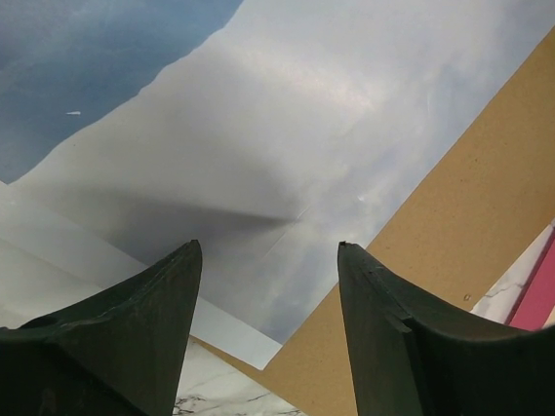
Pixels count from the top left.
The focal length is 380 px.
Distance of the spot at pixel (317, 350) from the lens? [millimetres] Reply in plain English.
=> The range from the camera to the spot at pixel (317, 350) is 205 millimetres.
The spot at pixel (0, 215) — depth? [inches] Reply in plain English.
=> In camera coordinates, the spot at pixel (0, 215) has a depth of 5.0 inches.
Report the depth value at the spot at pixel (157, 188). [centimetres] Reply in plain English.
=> The spot at pixel (157, 188) lies at roughly 14.3 centimetres from the camera.
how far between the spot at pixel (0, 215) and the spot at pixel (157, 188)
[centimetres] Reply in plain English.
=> From the spot at pixel (0, 215) to the spot at pixel (157, 188) it is 5.0 centimetres.
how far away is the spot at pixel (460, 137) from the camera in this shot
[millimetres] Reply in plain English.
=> The spot at pixel (460, 137) lies at roughly 191 millimetres from the camera.
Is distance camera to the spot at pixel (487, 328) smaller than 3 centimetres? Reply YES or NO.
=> NO.
